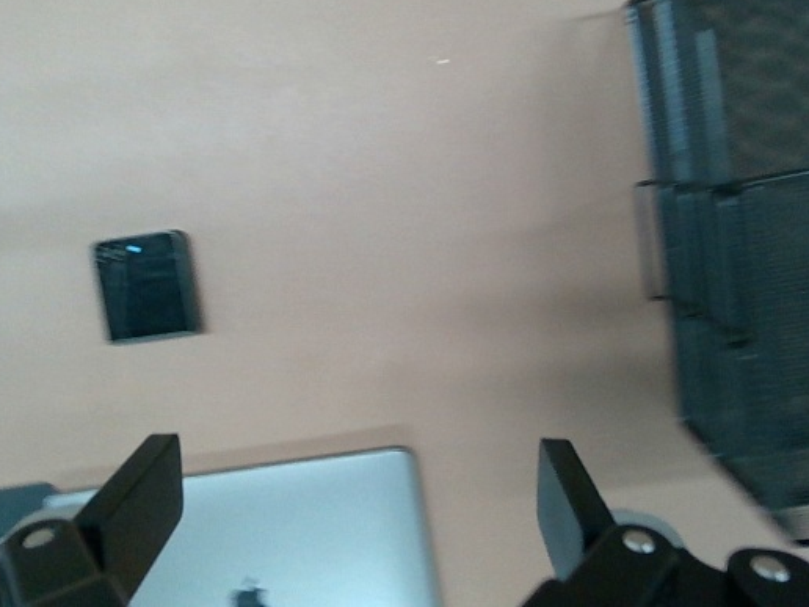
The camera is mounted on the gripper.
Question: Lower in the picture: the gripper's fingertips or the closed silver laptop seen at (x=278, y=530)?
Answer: the closed silver laptop seen at (x=278, y=530)

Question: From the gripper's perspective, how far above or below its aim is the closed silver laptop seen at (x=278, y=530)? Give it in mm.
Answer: 220 down

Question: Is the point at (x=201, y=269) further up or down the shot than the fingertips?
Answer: up

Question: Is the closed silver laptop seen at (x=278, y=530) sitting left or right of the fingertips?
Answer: left

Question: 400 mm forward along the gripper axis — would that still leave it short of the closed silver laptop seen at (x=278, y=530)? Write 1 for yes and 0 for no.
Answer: 0

